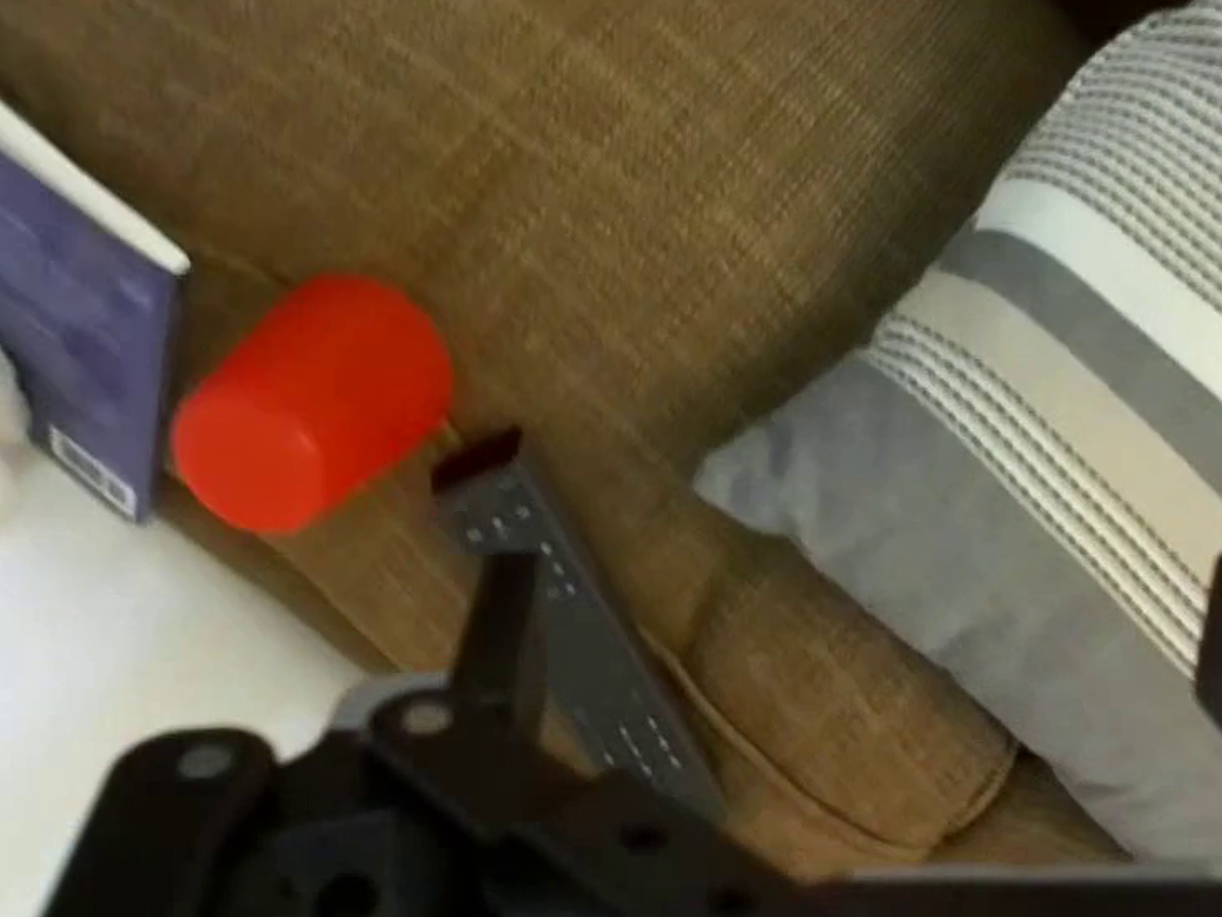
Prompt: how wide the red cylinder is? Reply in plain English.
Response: Side to side, the width of the red cylinder is about 6.6 cm.

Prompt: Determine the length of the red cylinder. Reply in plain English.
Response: Physically, the red cylinder is about 10.5 cm in length.

